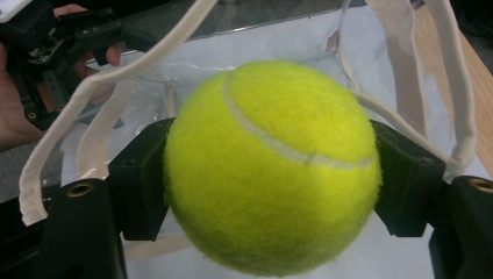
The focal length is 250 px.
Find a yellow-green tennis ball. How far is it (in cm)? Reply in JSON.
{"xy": [271, 154], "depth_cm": 6.4}
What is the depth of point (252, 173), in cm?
6.4
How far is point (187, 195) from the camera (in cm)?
7.2
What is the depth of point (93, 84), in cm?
13.9
